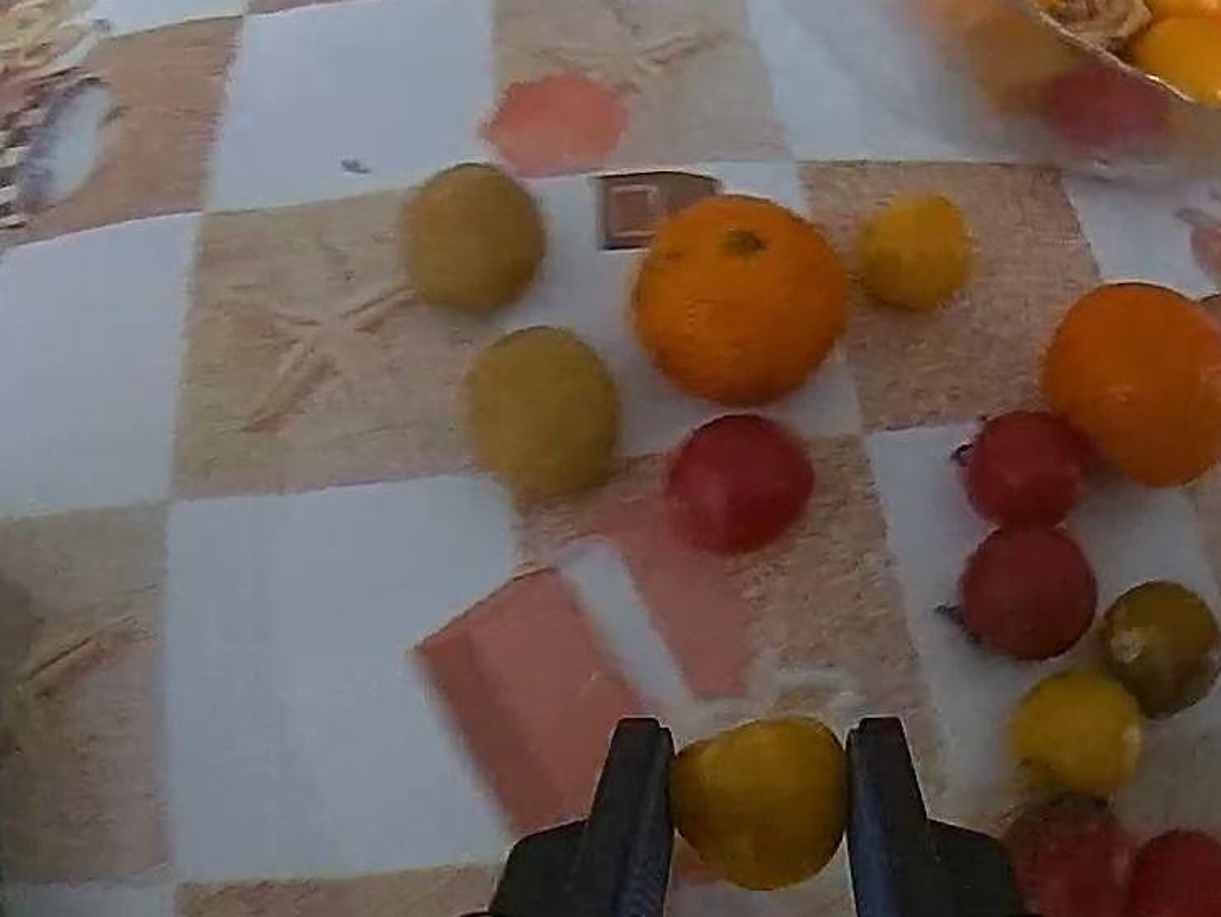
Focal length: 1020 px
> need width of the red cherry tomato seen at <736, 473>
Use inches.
about 0.9 inches
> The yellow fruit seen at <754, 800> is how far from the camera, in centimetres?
about 11.0 centimetres
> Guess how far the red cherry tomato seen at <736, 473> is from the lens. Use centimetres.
about 15.8 centimetres
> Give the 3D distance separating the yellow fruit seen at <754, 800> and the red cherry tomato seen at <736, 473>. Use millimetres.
about 61 millimetres
